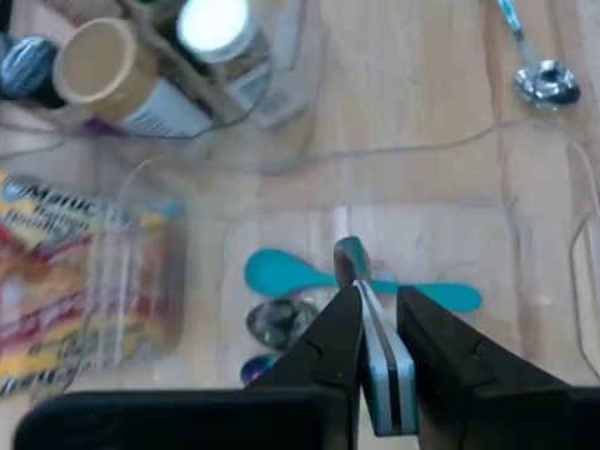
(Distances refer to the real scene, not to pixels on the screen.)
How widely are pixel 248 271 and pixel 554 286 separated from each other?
8.66 inches

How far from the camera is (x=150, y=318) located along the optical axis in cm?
30.5

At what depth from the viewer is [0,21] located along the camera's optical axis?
474mm

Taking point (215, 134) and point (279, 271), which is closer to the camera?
point (279, 271)

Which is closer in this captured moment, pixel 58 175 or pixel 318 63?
pixel 318 63

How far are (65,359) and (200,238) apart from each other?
126mm

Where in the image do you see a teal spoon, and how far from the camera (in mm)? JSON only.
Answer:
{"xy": [308, 275], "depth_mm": 303}

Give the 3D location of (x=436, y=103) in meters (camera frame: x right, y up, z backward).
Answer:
(0.107, 0.095, -0.308)

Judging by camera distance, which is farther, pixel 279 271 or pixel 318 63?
pixel 318 63

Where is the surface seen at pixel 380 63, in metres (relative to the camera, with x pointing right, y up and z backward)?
(0.067, 0.133, -0.329)

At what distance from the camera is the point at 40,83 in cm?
27.4

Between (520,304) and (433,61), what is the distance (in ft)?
0.647

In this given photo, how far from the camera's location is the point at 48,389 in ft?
0.856

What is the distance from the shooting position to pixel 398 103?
0.317 metres

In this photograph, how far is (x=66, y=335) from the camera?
26.3 centimetres

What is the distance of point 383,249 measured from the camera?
296mm

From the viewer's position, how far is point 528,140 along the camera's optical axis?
0.281m

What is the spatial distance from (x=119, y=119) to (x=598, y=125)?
33.0cm
